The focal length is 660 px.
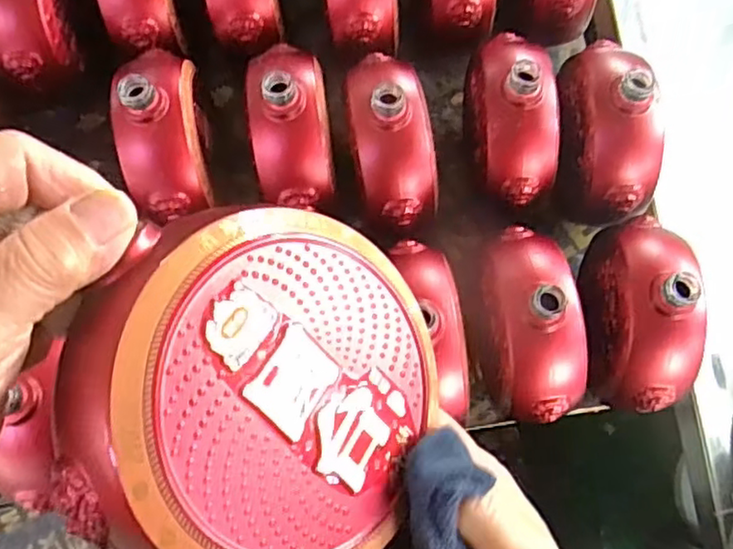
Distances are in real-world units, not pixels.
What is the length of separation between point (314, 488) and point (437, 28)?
1.647 ft

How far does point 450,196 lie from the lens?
0.619m

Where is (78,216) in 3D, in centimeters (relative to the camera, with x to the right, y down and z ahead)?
(-8.6, -1.7, 20.3)

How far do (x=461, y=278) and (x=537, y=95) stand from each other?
0.612 ft

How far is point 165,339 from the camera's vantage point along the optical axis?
0.202 m

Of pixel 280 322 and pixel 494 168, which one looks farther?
pixel 494 168

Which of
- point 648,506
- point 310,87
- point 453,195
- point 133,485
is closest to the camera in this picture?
point 133,485

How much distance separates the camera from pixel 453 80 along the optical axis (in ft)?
2.051

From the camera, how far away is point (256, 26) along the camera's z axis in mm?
547

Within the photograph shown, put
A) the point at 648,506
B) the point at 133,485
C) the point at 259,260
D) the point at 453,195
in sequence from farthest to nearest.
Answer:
the point at 648,506 → the point at 453,195 → the point at 259,260 → the point at 133,485

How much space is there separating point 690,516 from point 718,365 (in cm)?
51.6

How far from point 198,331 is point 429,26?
0.496 m

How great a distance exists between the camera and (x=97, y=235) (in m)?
0.204

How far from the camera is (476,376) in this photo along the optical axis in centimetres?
55.9

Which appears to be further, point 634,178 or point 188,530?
point 634,178

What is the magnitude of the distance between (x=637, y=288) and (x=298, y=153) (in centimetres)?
25.9

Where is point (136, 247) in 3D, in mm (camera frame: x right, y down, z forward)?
(-74, -9, 219)

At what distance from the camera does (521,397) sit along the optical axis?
1.480 ft

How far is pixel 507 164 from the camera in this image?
1.617 ft

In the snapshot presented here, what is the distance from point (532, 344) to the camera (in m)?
0.436

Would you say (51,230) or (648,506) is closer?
(51,230)

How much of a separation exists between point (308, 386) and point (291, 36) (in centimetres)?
54.2

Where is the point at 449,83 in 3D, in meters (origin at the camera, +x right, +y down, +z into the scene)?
(0.079, -0.182, 0.628)
